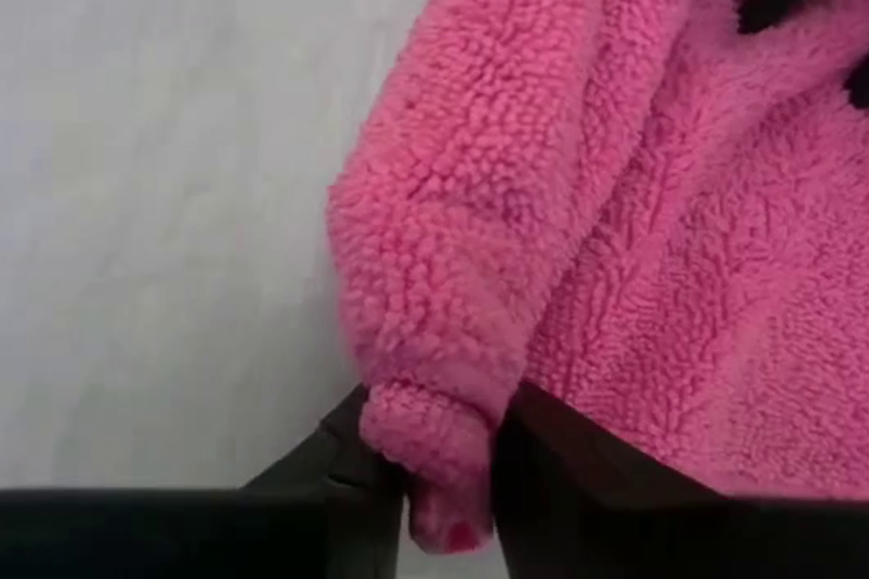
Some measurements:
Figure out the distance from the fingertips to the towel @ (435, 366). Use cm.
3.3

